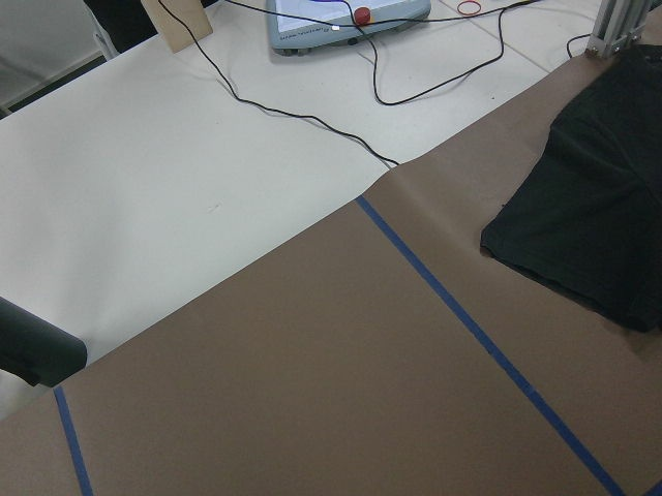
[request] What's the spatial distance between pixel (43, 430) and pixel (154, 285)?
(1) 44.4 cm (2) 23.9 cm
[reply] 2
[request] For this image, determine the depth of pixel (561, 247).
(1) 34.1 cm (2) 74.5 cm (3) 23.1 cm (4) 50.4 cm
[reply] 4
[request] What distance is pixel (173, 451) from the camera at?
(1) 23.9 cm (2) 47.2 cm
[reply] 2
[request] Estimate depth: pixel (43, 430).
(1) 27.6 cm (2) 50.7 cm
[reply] 2
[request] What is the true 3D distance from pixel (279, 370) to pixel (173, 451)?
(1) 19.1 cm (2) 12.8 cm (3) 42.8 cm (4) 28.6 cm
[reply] 2
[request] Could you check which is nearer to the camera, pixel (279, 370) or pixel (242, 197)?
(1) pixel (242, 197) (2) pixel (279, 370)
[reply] 2
